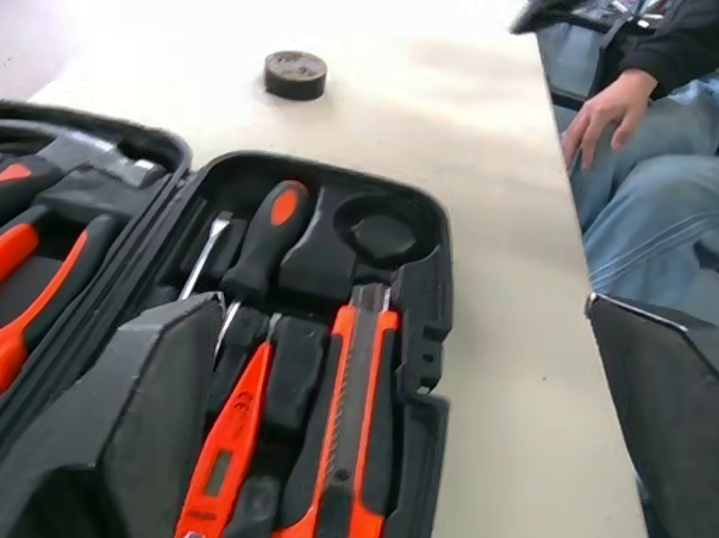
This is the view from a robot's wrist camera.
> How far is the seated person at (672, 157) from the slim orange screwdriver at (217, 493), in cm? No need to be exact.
91 centimeters
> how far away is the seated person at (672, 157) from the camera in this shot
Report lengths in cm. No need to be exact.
87 centimeters
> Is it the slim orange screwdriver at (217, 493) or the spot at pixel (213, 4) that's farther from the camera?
the spot at pixel (213, 4)
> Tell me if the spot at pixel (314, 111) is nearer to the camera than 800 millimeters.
yep
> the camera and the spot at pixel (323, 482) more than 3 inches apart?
yep
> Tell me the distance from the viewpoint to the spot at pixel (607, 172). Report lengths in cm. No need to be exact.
89 centimeters
